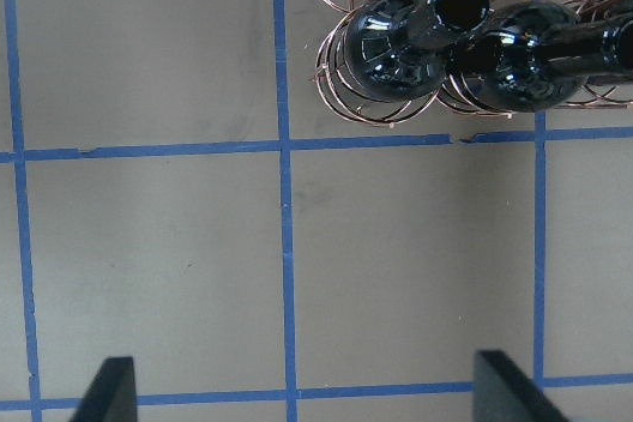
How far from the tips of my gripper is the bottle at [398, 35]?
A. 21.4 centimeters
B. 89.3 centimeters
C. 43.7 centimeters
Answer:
A.
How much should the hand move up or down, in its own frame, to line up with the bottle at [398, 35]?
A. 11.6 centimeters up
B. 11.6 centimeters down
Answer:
A.
